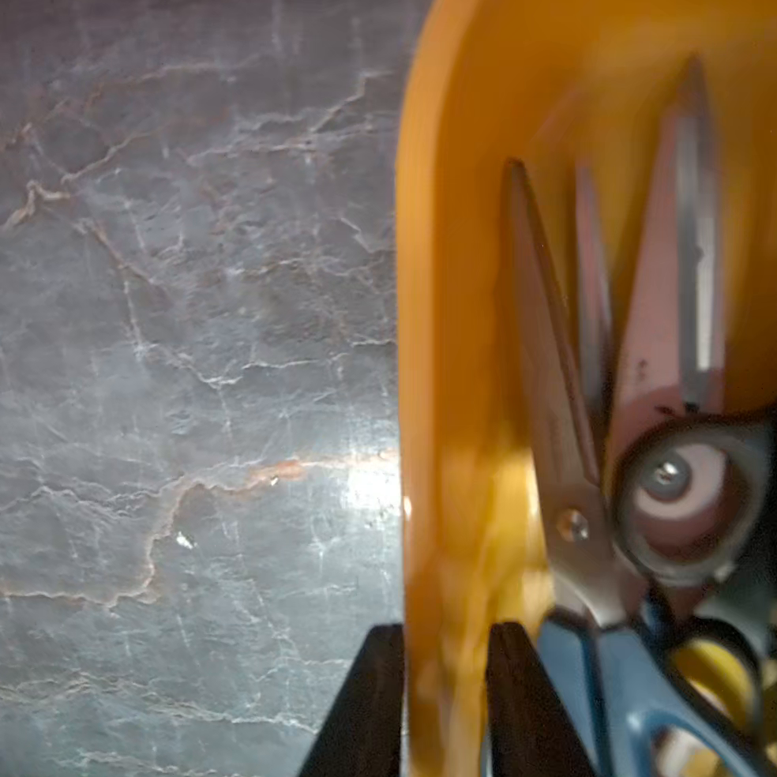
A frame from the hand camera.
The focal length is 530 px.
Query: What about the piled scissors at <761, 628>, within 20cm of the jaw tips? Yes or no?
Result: yes
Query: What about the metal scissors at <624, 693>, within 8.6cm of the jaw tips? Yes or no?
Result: yes
